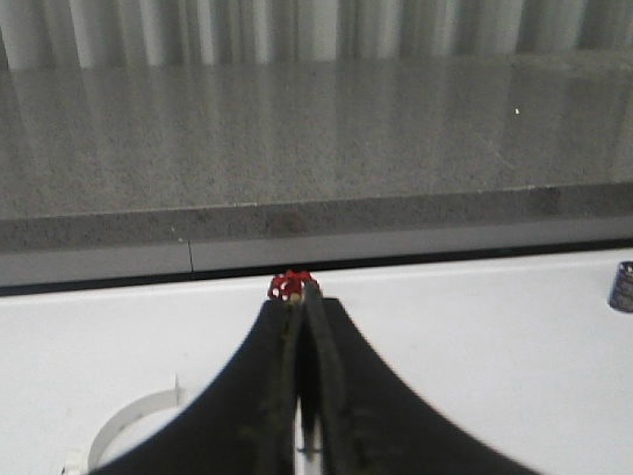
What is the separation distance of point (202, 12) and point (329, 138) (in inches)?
17.90

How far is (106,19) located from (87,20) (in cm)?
3.3

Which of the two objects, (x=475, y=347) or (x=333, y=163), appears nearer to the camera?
(x=475, y=347)

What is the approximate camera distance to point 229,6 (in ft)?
3.397

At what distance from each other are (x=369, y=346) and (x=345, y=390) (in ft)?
0.060

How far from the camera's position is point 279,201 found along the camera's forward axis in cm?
59.2

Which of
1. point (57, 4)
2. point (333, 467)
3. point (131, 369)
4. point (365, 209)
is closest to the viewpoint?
point (333, 467)

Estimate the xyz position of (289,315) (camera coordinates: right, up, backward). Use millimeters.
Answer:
(-5, -16, -117)

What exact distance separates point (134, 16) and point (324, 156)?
579 millimetres

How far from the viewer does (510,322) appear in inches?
22.49

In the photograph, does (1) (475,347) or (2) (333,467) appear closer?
(2) (333,467)

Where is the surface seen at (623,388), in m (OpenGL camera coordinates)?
(0.257, -0.126, -0.498)

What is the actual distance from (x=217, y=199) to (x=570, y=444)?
1.264 feet

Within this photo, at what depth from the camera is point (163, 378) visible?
0.516 metres

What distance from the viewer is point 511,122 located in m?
0.778

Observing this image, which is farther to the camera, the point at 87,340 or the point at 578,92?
the point at 578,92

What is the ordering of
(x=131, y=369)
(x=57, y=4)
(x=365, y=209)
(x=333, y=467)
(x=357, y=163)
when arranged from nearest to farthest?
1. (x=333, y=467)
2. (x=131, y=369)
3. (x=365, y=209)
4. (x=357, y=163)
5. (x=57, y=4)

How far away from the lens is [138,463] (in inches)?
2.52

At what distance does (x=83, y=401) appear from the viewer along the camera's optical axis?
0.493 m

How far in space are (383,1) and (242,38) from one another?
27.8 centimetres

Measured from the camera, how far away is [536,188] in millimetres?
608

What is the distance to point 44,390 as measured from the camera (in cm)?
50.3

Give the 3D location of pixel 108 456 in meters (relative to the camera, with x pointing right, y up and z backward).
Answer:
(-0.160, -0.168, -0.446)
